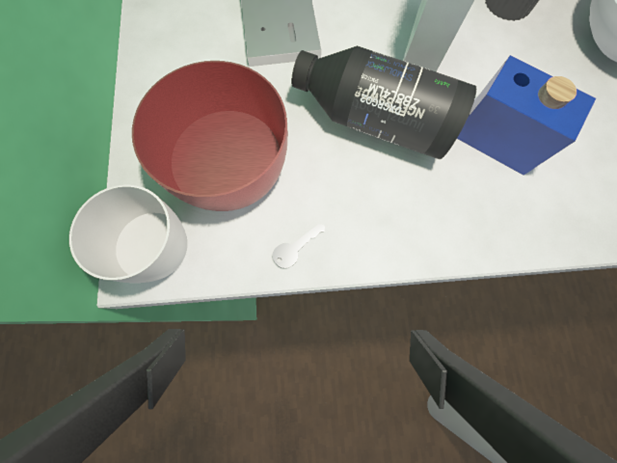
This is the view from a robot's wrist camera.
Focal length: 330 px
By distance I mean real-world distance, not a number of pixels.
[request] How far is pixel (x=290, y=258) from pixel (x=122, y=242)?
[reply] ~138 mm
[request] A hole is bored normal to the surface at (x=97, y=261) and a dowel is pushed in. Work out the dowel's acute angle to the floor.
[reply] ~4°
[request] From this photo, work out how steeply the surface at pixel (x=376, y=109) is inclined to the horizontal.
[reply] ~56°
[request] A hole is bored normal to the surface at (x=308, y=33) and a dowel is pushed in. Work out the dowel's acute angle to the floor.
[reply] ~90°
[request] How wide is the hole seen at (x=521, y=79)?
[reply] ~13 mm
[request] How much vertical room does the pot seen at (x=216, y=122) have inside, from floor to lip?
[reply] ~51 mm
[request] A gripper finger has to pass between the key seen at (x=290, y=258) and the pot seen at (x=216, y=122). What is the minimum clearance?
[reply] ~41 mm
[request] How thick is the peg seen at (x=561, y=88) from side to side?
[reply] ~22 mm
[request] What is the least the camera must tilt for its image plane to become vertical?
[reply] ~75°
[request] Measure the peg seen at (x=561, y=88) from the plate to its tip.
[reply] ~9 mm
